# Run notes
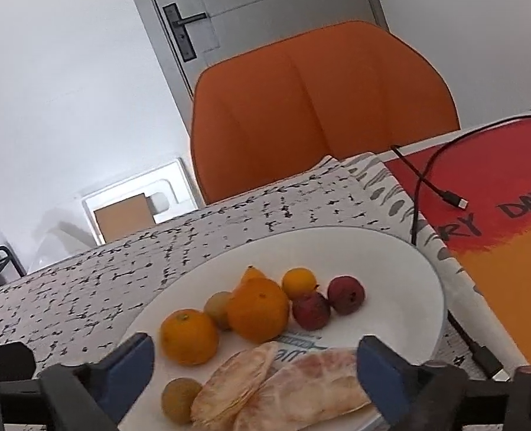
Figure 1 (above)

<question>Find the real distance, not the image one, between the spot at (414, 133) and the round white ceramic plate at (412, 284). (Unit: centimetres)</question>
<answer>56.1cm</answer>
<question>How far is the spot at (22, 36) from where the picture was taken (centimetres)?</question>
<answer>149.9cm</answer>
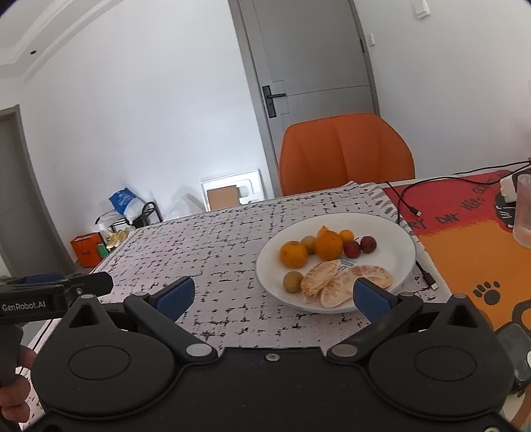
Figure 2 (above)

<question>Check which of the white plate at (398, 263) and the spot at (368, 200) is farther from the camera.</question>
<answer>The spot at (368, 200)</answer>
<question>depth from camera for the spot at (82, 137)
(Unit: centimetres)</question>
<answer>170.5cm</answer>
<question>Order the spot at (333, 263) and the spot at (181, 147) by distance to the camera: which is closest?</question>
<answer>The spot at (333, 263)</answer>
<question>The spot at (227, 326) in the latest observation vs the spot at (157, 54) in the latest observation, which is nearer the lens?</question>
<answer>The spot at (227, 326) in the latest observation</answer>
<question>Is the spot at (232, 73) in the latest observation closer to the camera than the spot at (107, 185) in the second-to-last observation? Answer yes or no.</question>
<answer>Yes</answer>
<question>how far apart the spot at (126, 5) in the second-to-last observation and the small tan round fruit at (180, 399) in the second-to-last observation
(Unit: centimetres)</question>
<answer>164.0cm</answer>
